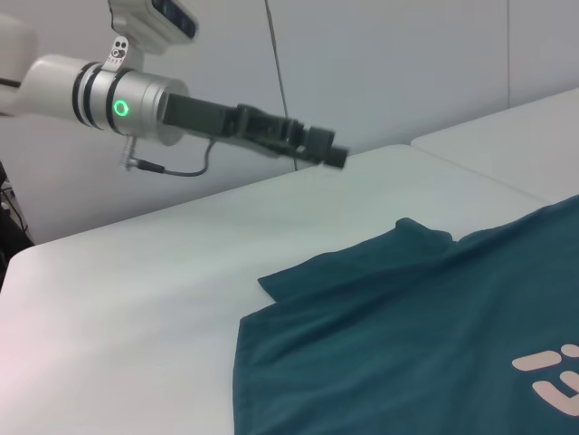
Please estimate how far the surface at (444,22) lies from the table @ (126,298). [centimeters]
63.5 cm.

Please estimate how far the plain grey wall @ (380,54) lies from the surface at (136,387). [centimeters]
62.0 cm.

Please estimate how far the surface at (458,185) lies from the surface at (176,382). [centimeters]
41.7 cm.

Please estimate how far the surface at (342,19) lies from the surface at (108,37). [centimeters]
32.9 cm.

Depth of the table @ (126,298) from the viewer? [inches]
22.2 in.

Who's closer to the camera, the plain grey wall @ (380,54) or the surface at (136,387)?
The surface at (136,387).

